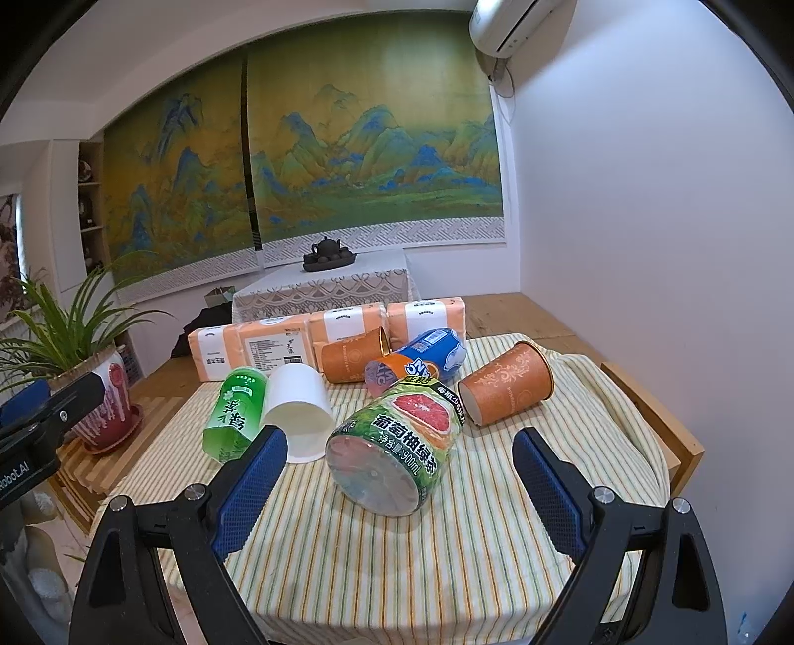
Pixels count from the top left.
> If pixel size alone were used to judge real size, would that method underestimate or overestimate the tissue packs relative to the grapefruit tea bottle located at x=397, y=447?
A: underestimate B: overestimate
A
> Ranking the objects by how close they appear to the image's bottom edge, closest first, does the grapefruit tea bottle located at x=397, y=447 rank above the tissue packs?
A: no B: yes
B
